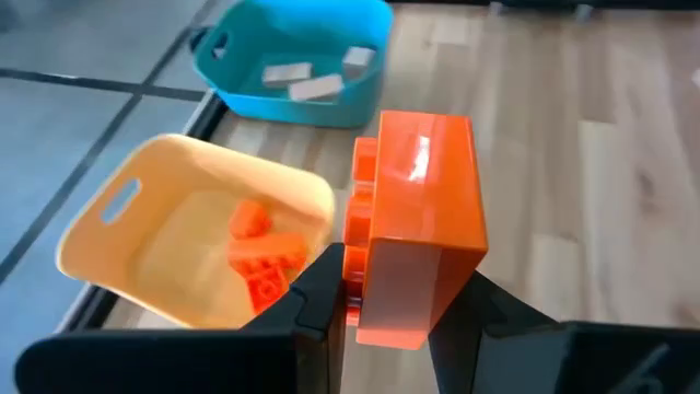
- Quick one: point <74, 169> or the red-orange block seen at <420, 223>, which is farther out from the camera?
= point <74, 169>
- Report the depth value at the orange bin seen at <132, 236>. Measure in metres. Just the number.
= 0.335
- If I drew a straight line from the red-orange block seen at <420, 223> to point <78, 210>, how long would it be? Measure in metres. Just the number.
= 1.830
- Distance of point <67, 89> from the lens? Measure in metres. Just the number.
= 1.935
